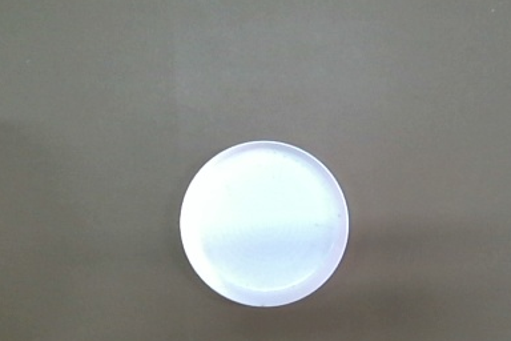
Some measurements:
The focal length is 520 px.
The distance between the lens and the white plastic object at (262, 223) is 58 cm.
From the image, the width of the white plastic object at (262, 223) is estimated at 19 cm.
